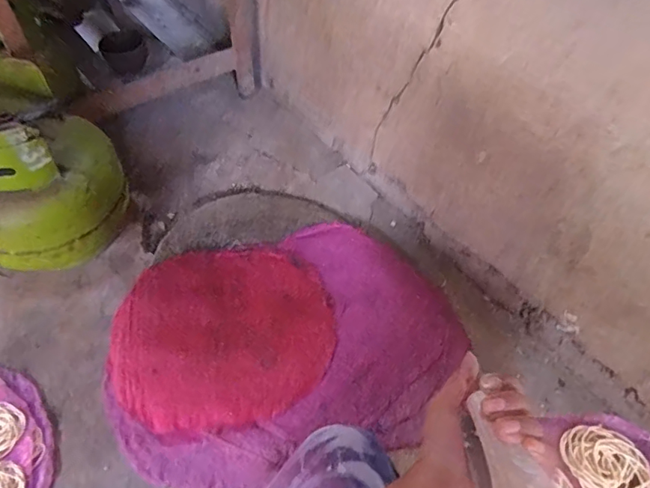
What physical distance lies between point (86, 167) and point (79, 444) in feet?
1.29

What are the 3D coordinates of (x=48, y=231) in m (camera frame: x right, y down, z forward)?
(-0.404, -0.018, 0.746)

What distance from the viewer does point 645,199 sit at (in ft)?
1.92

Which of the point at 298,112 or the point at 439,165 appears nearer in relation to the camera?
the point at 439,165

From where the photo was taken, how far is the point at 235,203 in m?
1.03

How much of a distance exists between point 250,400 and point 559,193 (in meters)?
0.51

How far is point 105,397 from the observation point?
715mm

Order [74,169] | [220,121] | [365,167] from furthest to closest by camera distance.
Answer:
1. [220,121]
2. [365,167]
3. [74,169]

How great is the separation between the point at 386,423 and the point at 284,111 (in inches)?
28.95

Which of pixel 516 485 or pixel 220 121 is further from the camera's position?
pixel 220 121

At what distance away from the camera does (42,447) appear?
675mm

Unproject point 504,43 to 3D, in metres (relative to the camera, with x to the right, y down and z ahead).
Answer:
(0.226, -0.254, 0.645)

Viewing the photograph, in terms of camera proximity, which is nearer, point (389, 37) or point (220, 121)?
point (389, 37)

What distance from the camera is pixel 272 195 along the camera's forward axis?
3.398 ft

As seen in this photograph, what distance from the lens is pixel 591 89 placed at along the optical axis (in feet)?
1.92

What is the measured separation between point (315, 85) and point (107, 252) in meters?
0.53

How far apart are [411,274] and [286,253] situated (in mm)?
226

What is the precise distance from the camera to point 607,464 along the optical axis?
0.46 metres

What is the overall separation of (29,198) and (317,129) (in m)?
0.59

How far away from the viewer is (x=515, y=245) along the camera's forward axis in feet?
2.55

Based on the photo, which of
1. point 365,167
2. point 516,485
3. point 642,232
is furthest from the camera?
point 365,167

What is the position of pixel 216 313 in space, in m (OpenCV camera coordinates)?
(-0.173, 0.111, 0.813)

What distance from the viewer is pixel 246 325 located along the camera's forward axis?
795 mm
